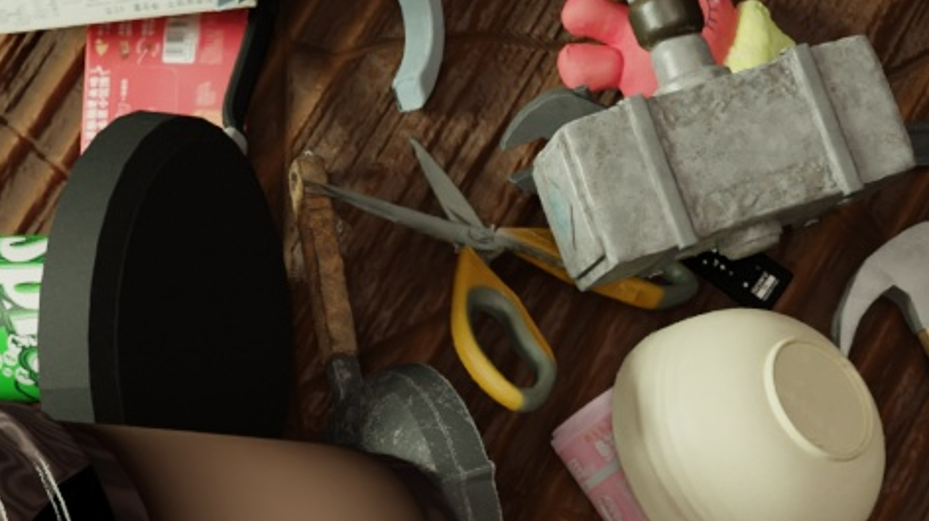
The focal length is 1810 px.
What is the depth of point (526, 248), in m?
0.93
